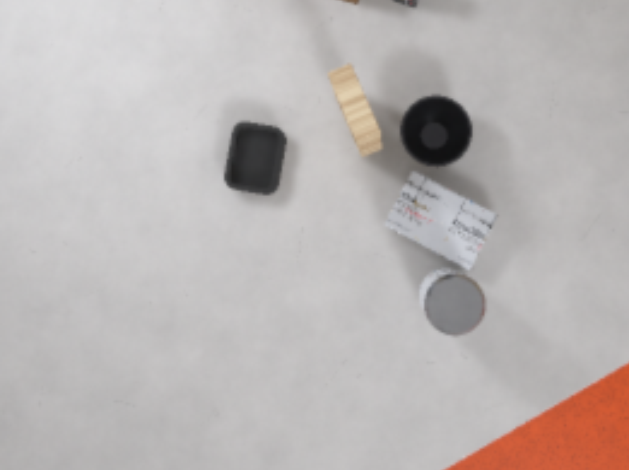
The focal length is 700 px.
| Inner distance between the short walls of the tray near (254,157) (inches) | 2.8 inches |
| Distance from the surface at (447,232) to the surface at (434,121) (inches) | 5.6 inches |
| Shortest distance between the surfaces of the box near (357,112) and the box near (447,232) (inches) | 1.9 inches |
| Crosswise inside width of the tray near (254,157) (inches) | 2.0 inches |
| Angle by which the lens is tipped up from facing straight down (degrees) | 6 degrees |
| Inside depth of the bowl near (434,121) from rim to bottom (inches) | 1.5 inches |
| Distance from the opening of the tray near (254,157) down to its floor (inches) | 0.5 inches |
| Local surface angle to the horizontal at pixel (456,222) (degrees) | 0 degrees |
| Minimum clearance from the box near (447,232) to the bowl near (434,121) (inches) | 0.5 inches |
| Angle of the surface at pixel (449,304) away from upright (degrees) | 90 degrees |
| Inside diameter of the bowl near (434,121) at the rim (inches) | 3.1 inches |
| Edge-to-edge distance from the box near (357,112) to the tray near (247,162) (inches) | 3.0 inches |
